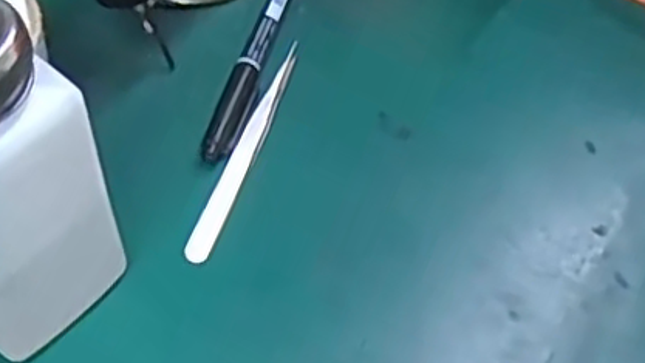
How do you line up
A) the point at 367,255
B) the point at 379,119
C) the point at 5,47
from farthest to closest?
the point at 379,119 > the point at 367,255 > the point at 5,47

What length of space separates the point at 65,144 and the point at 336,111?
0.494 feet

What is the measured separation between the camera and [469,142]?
0.38 m

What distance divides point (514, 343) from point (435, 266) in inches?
1.51

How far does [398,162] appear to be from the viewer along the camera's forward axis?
373 mm

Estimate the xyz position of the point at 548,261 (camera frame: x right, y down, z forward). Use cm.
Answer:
(8.3, 2.9, 35.0)

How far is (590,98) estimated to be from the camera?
403mm

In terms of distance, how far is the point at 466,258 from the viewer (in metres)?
0.35

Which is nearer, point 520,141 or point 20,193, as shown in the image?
point 20,193

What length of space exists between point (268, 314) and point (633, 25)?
8.77 inches

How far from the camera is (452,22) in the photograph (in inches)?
16.78

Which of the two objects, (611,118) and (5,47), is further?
(611,118)

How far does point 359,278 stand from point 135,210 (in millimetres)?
88

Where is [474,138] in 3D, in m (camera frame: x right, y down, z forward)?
(0.063, -0.018, 0.385)

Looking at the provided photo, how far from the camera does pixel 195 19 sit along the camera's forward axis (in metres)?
0.41

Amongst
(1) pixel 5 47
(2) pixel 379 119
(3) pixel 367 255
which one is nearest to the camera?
(1) pixel 5 47

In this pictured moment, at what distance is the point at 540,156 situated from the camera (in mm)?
380

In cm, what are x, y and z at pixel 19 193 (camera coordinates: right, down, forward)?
(-8.3, 0.4, 24.8)

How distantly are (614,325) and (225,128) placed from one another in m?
0.16

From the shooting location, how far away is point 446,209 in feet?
1.18

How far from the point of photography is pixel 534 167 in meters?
0.38

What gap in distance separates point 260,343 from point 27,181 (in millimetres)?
108

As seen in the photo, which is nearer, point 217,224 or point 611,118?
point 217,224
